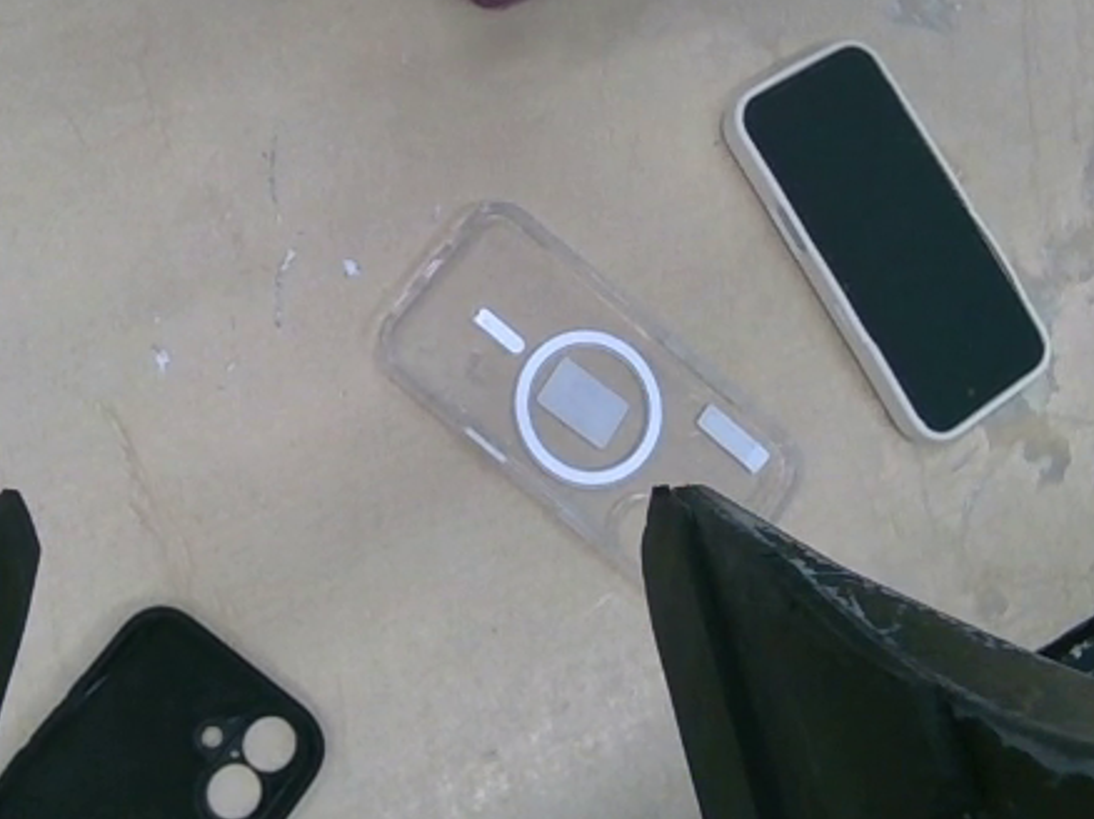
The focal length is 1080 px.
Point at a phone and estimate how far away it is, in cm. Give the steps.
Position in the image: (892, 245)
Endpoints: (785, 72), (992, 410)
Span in pixels = sqrt((992 - 785)**2 + (410 - 72)**2) = 396 px
Physical span ~ 15.0 cm
Distance from the camera = focal length * physical span / span in pixels = 1080 * 15.0 / 396 = 40.9 cm
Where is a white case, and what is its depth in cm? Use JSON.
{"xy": [915, 430], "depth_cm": 39.8}
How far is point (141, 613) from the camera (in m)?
0.328
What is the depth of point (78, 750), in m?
0.317
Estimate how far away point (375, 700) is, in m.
0.346
